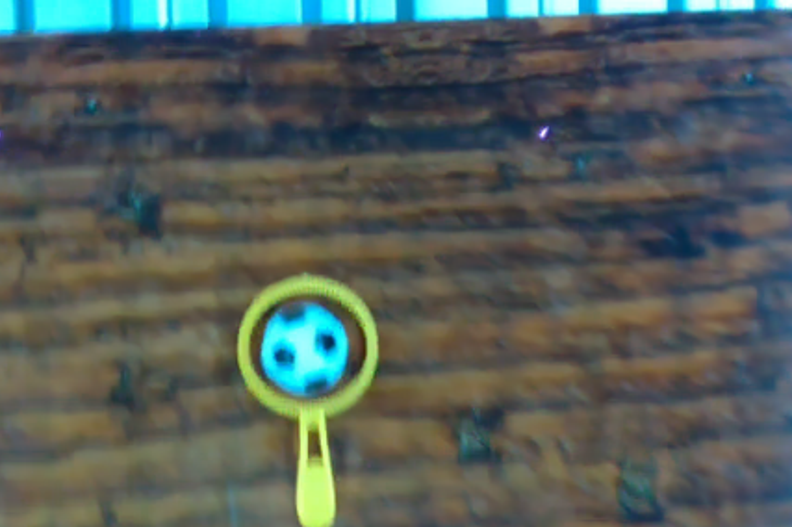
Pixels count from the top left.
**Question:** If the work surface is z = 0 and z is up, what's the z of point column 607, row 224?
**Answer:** 0.0 inches.

